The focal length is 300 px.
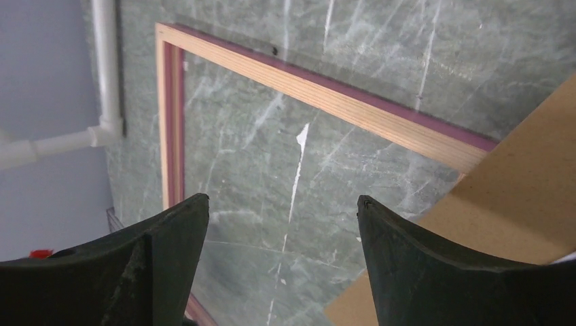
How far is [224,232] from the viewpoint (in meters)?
0.37

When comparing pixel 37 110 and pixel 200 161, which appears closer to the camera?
pixel 200 161

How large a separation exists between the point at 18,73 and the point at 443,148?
0.65m

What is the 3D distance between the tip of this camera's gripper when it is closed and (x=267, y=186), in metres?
0.14

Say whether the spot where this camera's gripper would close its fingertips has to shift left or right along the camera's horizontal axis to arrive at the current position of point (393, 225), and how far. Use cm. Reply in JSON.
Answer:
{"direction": "right", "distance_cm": 3.9}

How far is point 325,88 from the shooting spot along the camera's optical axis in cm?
19.1

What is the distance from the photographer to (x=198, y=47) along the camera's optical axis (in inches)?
10.63

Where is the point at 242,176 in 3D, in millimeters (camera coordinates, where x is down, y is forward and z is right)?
(16, 311, -53)

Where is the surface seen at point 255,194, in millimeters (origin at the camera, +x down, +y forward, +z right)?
(34, 305, -39)

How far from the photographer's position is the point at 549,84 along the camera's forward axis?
5.25 inches

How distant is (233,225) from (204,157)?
8.8 centimetres

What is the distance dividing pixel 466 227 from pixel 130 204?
616mm

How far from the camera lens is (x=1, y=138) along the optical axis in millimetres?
405

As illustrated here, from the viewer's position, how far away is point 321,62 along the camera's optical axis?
0.21 meters

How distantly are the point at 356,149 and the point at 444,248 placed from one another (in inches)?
5.34

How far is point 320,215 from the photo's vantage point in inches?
9.89

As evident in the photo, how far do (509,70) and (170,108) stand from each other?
0.33 meters

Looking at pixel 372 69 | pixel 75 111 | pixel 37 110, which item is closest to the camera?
pixel 372 69

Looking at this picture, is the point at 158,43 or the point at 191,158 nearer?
the point at 158,43

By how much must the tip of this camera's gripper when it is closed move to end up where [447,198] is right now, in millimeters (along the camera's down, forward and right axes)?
(1, 4, 86)

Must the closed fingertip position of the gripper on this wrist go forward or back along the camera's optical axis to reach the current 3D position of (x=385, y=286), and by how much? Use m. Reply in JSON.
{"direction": "back", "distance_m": 0.047}

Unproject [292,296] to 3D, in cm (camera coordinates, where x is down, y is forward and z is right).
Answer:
(14.1, 30.8, -0.1)

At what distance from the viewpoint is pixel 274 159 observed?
0.27 metres

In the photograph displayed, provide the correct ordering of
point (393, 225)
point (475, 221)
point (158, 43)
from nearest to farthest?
point (393, 225) → point (475, 221) → point (158, 43)

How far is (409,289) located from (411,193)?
0.12 meters

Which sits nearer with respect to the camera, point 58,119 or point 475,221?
point 475,221

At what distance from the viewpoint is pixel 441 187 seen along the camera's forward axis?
178mm
